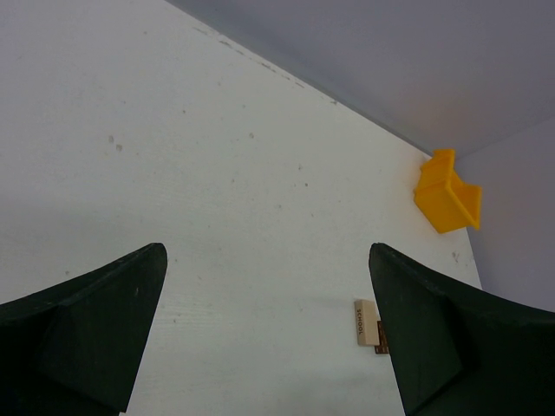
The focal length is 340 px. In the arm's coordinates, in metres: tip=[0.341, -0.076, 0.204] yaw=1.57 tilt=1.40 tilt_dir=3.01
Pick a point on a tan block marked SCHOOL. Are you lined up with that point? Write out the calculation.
Tan block marked SCHOOL: at (367, 322)
Spot straight below the gripper: (130, 331)
Error right in the image ≈ 0.305 m
Error up in the image ≈ 0.040 m
Image right, in the arm's axes = (cos(yaw), sin(yaw)) = (cos(1.57), sin(1.57)) = (0.001, 1.000)
Image up, in the arm's axes = (-sin(yaw), cos(yaw)) = (-1.000, 0.001)
Move = error right × image right + error up × image up = 0.305 × (0.001, 1.000) + 0.040 × (-1.000, 0.001) = (-0.040, 0.305) m
New position = tip + move = (0.341, -0.076) + (-0.040, 0.305) = (0.301, 0.229) m
Length of the move = √((-0.040)² + 0.305²) = 0.308 m
Lined up (within 0.02 m)? 0.308 ≥ 0.02, so no
